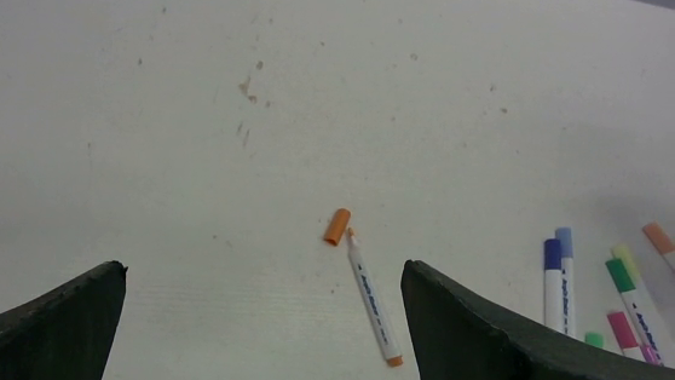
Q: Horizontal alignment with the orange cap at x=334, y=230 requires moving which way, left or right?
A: My answer: right.
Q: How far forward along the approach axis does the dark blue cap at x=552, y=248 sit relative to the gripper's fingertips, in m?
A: About 0.163 meters, forward only.
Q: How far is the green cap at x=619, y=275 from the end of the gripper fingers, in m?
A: Close to 0.423 meters.
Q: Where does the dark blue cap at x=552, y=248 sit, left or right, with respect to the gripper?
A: I'd say right.
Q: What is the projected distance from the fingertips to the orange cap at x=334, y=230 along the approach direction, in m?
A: Estimated 0.152 meters.
